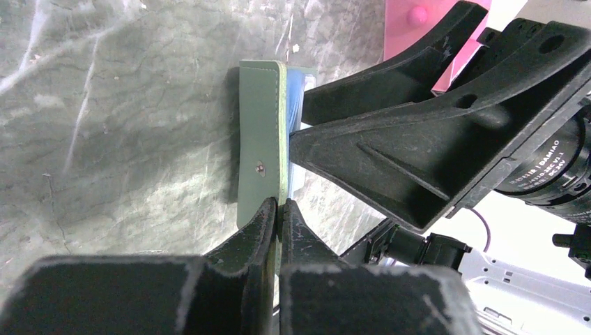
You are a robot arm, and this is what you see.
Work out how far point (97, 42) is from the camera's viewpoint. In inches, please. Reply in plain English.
Roughly 4.9 inches from the viewpoint.

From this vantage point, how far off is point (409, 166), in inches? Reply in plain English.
Somewhere near 5.7 inches.

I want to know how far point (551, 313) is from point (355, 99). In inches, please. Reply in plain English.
Estimated: 16.9 inches.

